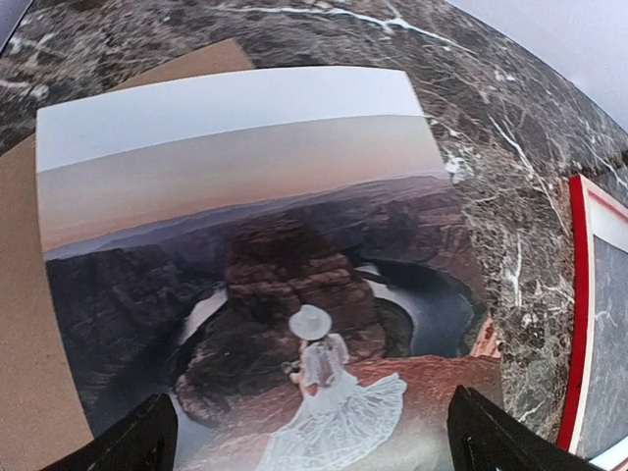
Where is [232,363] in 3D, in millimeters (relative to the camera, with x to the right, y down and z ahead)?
(-43, 74, 183)

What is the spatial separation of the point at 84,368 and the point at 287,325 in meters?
0.127

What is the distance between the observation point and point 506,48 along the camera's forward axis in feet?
1.131

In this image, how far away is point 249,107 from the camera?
217mm

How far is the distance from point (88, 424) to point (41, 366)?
4.4 cm

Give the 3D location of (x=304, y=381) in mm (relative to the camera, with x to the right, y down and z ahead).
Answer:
(-1, 88, 193)

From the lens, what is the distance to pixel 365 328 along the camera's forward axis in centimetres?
21.0

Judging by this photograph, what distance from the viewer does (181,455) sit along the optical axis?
163 mm

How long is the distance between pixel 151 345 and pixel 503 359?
27.7 cm

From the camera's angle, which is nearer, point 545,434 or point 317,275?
point 317,275

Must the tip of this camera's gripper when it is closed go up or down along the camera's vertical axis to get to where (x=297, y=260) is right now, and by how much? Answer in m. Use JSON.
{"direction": "up", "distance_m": 0.039}

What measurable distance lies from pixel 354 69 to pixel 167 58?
0.148 m

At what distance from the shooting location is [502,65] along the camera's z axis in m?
0.330

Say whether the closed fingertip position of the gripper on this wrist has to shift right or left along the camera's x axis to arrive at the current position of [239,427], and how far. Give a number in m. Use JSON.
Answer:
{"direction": "left", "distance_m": 0.042}

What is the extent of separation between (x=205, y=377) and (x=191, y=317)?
3.6 centimetres

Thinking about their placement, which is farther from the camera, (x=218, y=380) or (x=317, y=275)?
(x=317, y=275)

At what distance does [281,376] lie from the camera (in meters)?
0.190

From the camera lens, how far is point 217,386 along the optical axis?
178mm

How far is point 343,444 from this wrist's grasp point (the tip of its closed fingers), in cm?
13.1

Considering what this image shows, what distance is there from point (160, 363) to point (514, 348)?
0.938 ft

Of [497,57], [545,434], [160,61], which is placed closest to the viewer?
[160,61]

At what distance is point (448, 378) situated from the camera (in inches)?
8.66

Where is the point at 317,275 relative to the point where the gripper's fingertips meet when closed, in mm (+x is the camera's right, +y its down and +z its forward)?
(5, -30, 115)

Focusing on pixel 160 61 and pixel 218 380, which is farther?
pixel 160 61

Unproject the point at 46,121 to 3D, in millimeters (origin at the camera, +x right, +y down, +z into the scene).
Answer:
(-175, -78, 172)

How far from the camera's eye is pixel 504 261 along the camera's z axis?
265 mm

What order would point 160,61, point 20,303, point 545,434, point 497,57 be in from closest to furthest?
point 20,303 < point 160,61 < point 545,434 < point 497,57
